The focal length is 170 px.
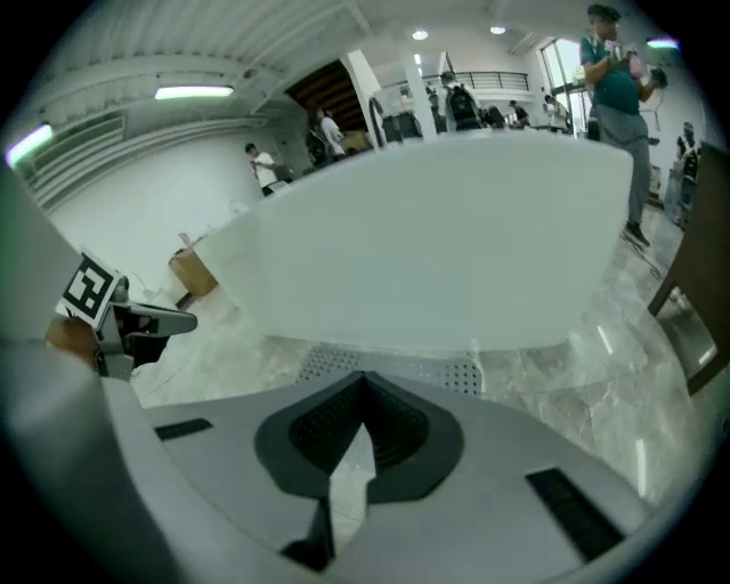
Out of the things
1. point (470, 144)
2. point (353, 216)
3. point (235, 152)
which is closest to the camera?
point (470, 144)

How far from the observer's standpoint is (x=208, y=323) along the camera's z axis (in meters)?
1.276

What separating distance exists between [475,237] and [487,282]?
0.128 m

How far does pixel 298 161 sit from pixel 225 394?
5.514 metres

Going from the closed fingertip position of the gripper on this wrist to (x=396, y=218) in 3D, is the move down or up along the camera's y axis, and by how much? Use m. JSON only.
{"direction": "up", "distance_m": 0.201}

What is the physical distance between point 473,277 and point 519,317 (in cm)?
21.7

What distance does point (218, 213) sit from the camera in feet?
8.671

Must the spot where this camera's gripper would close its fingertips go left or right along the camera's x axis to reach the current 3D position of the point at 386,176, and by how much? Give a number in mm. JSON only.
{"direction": "right", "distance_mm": 52}

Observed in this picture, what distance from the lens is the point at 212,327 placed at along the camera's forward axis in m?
1.180

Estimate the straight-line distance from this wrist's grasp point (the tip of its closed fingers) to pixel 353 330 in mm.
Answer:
540

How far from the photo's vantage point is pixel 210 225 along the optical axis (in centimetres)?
251.7

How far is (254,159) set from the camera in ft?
8.083

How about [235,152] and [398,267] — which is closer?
[398,267]

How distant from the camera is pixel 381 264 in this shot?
43.4 cm

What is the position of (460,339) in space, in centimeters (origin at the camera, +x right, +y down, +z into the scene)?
(31.9, 17.2, 50.9)

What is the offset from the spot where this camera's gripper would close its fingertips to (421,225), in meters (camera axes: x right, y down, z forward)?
(0.131, -0.186, 0.239)

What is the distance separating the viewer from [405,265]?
41.7 centimetres

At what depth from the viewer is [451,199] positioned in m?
0.294

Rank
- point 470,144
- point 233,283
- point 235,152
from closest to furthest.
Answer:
point 470,144 → point 233,283 → point 235,152

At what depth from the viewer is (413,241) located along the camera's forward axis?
1.224 ft

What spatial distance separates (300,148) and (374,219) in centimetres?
537.6

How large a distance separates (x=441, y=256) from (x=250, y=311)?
90.6cm

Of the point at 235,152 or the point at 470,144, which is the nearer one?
the point at 470,144

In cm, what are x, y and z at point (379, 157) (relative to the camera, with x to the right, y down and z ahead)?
(3.1, -24.9, 28.5)

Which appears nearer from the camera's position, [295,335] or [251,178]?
[295,335]

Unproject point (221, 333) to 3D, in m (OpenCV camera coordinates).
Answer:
(-1.073, 0.353, 1.067)

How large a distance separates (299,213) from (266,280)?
328mm
